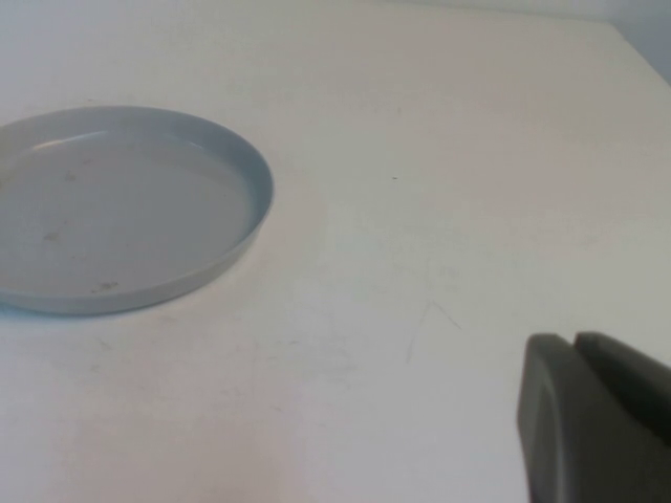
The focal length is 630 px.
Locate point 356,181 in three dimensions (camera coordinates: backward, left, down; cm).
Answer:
(-42.2, -1.6, -5.6)

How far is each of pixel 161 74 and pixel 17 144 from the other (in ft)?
0.512

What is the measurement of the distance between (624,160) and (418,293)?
9.44 inches

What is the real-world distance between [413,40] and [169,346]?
1.493ft

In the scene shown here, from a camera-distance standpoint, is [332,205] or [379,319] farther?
[332,205]

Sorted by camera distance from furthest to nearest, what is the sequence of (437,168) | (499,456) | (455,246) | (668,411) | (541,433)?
(437,168)
(455,246)
(499,456)
(541,433)
(668,411)

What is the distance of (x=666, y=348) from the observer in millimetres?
326

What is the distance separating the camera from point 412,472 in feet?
0.842

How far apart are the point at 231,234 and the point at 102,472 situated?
6.00 inches

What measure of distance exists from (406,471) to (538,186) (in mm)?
255

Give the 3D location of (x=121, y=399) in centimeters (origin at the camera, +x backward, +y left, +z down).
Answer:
(-27.1, 9.0, 5.7)

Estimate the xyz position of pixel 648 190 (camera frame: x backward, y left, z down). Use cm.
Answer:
(-45.0, -22.1, -5.3)

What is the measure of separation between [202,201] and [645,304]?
258mm

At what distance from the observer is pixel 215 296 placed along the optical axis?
1.067 ft

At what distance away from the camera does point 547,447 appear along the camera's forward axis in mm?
104

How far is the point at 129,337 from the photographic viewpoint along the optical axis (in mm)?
299

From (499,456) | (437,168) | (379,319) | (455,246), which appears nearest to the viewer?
(499,456)

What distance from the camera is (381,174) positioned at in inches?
17.02

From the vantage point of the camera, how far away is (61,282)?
0.318 metres

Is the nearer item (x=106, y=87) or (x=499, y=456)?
(x=499, y=456)

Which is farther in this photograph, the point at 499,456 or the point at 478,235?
the point at 478,235

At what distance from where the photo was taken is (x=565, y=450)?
0.083 meters

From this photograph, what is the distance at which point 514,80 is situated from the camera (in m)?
0.581
